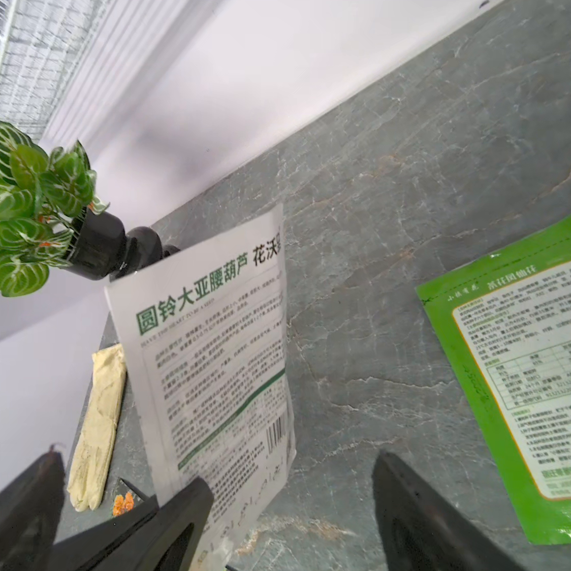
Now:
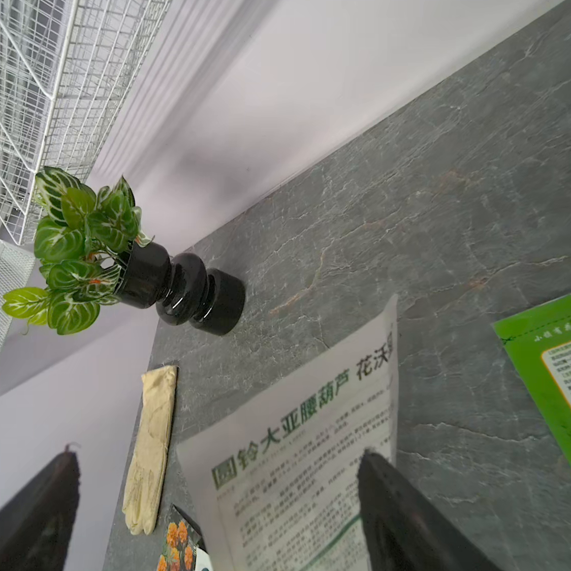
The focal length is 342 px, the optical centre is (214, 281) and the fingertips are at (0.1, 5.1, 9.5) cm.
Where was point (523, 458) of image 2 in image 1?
[434, 401]
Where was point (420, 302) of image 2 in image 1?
[358, 272]
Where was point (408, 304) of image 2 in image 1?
[347, 275]
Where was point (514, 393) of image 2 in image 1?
[430, 347]
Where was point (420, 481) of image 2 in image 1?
[349, 430]
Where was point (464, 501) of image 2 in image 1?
[385, 442]
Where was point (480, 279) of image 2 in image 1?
[408, 250]
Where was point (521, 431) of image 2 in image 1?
[433, 378]
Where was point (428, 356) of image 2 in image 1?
[362, 319]
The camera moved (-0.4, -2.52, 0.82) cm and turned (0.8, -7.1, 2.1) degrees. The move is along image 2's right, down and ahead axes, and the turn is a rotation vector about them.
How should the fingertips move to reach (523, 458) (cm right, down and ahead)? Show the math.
In image 1: (434, 401)
Lens distortion: small
Corrected for the turn = (434, 401) rotated by (-0.8, 7.1, -2.1) degrees = (506, 408)
Disparity in y = 408 - 458 = -50 px
Pixels from centre = 408 - 281 = 127 px
Depth = (focal length * move down - pixels from centre * move ahead) / disparity = (342 * (-2.52) - 127 * 0.82) / (-50) = (-861.84 - 104.14) / (-50) = -965.98 / (-50) = 19.3 cm
Right of the camera ≈ 17.5 cm
Down from the camera ≈ 9.4 cm
From the fingertips = (right, down, depth) - fingertips = (17.5, 9.4, 19.3) - (0.1, 5.1, 9.5) = (17.4, 4.3, 9.8) cm
If I closed now, would that point be between the fingertips? no
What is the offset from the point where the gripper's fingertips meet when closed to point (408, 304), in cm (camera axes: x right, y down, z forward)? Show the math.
In image 1: (347, 275)
Lens distortion: small
Corrected for the turn = (347, 275) rotated by (-0.8, 7.1, -2.1) degrees = (398, 274)
Disparity in y = 274 - 304 = -30 px
Pixels from centre = 274 - 281 = -7 px
Depth = (focal length * move down - pixels from centre * move ahead) / disparity = (342 * (-2.52) - (-7) * 0.82) / (-30) = (-861.84 - (-5.74)) / (-30) = -856.1 / (-30) = 28.5 cm
Right of the camera = (x - centre x) * depth / focal length = (408 - 214) * 28.5 / 342 = 16.2 cm
Down from the camera = (y - centre y) * depth / focal length = (304 - 281) * 28.5 / 342 = 1.9 cm
From the fingertips = (right, down, depth) - fingertips = (16.2, 1.9, 28.5) - (0.1, 5.1, 9.5) = (16.1, -3.2, 19.0) cm
If I closed now, would that point be between the fingertips? no
